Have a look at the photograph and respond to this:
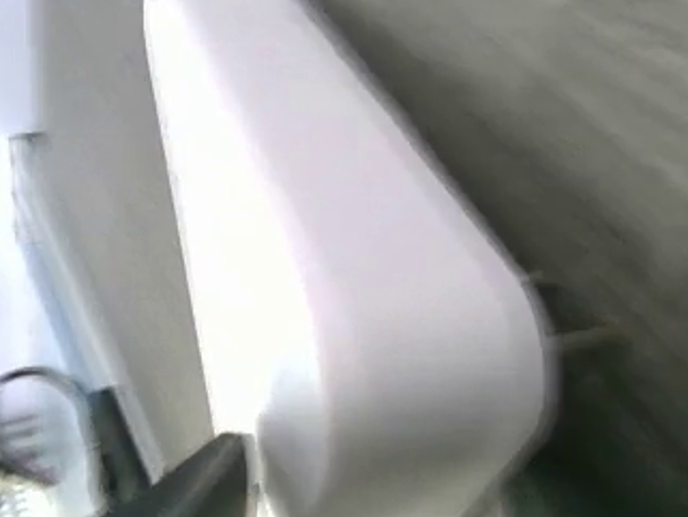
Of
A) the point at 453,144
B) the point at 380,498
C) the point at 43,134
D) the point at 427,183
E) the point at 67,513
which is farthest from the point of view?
the point at 67,513

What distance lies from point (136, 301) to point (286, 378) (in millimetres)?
273

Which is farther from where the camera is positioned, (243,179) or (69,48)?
(69,48)

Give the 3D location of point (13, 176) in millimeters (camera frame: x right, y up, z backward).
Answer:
(-218, 52, -578)

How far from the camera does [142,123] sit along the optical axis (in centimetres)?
32.9

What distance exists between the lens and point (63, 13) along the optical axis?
0.413 metres

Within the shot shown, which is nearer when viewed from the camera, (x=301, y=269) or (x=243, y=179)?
(x=301, y=269)

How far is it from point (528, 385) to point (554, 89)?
0.160ft

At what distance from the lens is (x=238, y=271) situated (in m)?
0.147

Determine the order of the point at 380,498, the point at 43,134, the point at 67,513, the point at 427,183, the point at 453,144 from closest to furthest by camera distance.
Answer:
the point at 380,498
the point at 427,183
the point at 453,144
the point at 43,134
the point at 67,513

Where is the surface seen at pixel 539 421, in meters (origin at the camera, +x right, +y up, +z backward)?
(0.027, -0.023, -0.114)

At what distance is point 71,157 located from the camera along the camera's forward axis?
44.6 cm

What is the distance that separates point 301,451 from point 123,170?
270mm

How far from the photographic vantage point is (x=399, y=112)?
172mm

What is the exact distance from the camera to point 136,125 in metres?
0.336

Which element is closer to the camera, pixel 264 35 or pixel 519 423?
pixel 519 423

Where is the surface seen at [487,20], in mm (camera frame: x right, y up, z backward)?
(24, 39, -144)

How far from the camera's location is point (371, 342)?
106mm

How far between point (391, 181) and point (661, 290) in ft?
0.144

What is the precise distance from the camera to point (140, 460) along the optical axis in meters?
0.419

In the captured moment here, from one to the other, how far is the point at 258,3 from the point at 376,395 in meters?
0.107

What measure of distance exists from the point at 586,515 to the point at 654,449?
0.029m

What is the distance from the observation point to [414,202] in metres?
0.128
